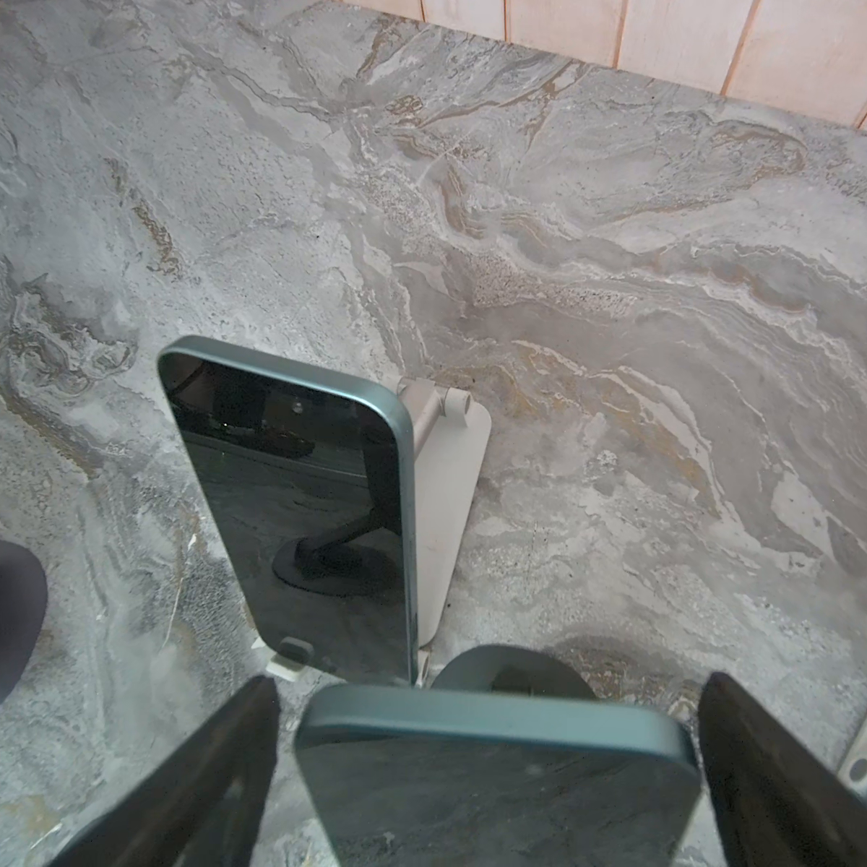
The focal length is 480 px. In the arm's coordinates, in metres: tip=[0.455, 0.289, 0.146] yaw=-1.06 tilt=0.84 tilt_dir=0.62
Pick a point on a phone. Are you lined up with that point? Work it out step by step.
Phone: pixel (441, 778)
Where the gripper would land, going straight down: (480, 700)
Gap right in the picture ≈ -0.006 m
Gap up in the picture ≈ -0.010 m
Picture right, in the arm's axes = (cos(yaw), sin(yaw)) = (cos(-1.06), sin(-1.06)) = (0.489, -0.872)
Picture up, in the arm's axes = (-sin(yaw), cos(yaw)) = (0.872, 0.489)
Move = gap right × picture right + gap up × picture up = -0.006 × (0.489, -0.872) + (-0.010) × (0.872, 0.489) = (-0.012, 0.000) m
Goal = tip + move = (0.455, 0.289) + (-0.012, 0.000) = (0.443, 0.289) m
Length of the move = √((-0.012)² + 0.000²) = 0.012 m
Lined up (within 0.02 m)? 0.012 < 0.02, so yes
